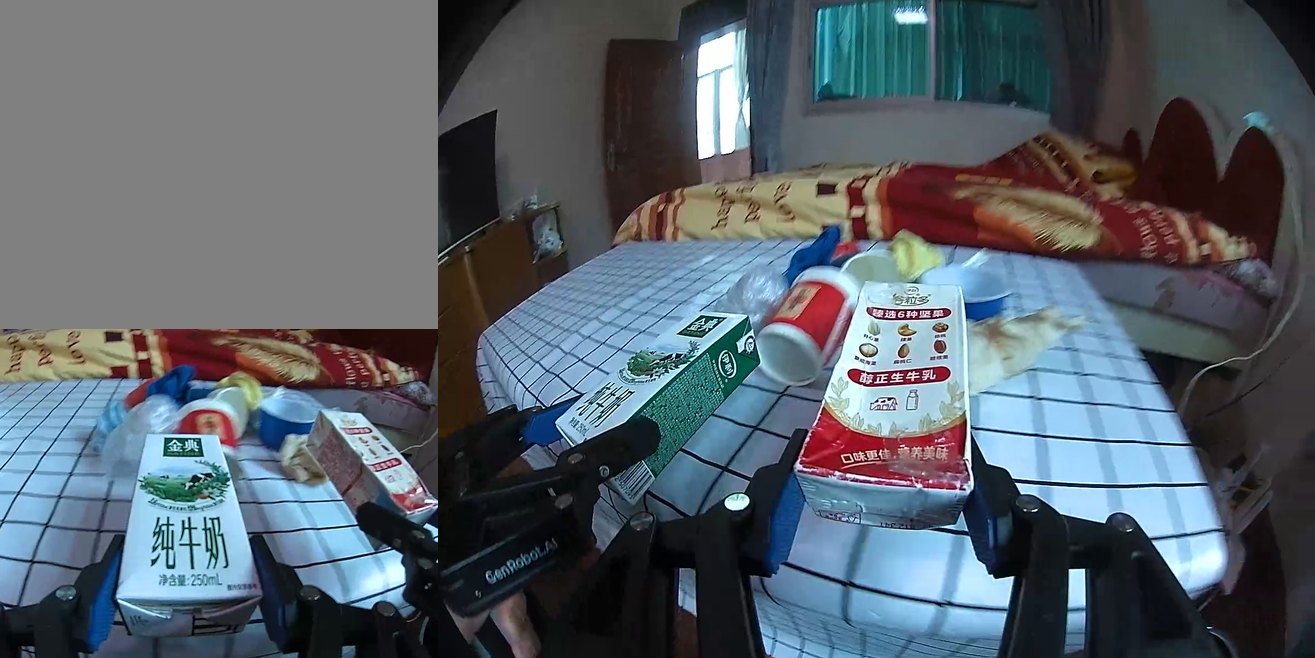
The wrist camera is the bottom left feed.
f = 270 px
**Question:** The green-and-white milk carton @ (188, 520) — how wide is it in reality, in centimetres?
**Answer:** roughly 5.1 centimetres

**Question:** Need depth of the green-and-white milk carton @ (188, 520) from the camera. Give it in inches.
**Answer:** It's 4.6 inches away.

